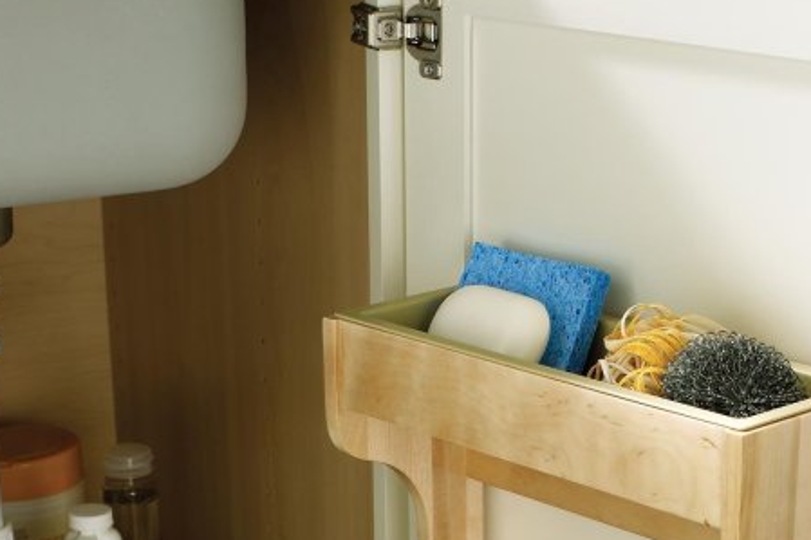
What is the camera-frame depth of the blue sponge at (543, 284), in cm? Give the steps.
Opposite edges: (458, 283), (602, 320)
True size across the view ≈ 9.5 cm
Size in the image = √((602 − 458)² + (320 − 283)²) = 149 px
Focal length ≈ 1930 px
Distance from the camera = focal length × true size / size in the image = 1930 × 9.5 / 149 = 123.1 cm
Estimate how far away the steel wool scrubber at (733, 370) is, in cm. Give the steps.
Opposite edges: (670, 362), (803, 399)
True size across the view ≈ 7.7 cm
Size in the image = √((803 − 670)² + (399 − 362)²) = 138 px
Distance from the camera = focal length × true size / size in the image = 1930 × 7.7 / 138 = 107.7 cm
